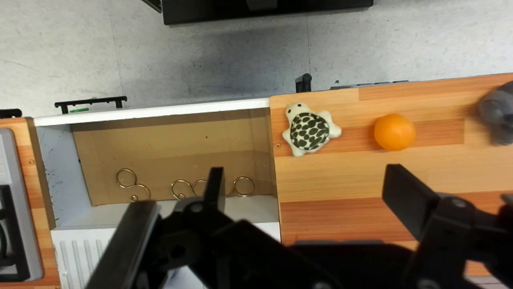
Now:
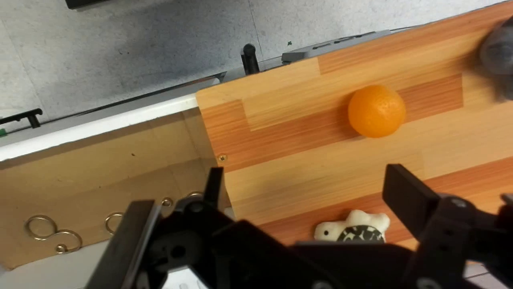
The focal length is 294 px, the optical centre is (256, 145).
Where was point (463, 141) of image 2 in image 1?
[460, 170]
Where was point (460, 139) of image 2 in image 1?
[458, 168]
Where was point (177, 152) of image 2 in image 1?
[238, 142]
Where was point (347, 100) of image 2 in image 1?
[375, 121]
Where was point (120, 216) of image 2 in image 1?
[183, 183]
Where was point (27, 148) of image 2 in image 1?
[147, 114]
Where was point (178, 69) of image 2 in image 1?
[237, 86]
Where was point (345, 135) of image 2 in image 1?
[370, 146]
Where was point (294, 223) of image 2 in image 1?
[319, 207]
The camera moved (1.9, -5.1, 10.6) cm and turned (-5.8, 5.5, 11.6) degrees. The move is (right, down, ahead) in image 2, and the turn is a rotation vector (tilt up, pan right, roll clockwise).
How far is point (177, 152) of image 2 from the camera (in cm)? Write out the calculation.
Same point in image 1: (238, 142)
Lens distortion: small
Corrected for the turn = (238, 142) rotated by (5.8, -5.5, -11.6) degrees = (206, 119)
Shift in y = 119 − 152 = -33 px
Pixels from centre = 119 − 145 = -26 px
Depth = (focal length × move down − pixels from centre × move ahead) ÷ shift = (294 × (-5.1) − (-26) × 10.6) ÷ (-33) = (-1499.4 − (-275.6)) ÷ (-33) = -1223.8 ÷ (-33) = 37.1 cm
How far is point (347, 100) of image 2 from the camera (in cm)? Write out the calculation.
Same point in image 1: (375, 121)
Lens distortion: small
Corrected for the turn = (375, 121) rotated by (5.8, -5.5, -11.6) degrees = (335, 72)
Shift in y = 72 − 100 = -28 px
Pixels from centre = 72 − 145 = -73 px
Depth = (focal length × move down − pixels from centre × move ahead) ÷ shift = (294 × (-5.1) − (-73) × 10.6) ÷ (-28) = (-1499.4 − (-773.8)) ÷ (-28) = -725.6 ÷ (-28) = 25.9 cm
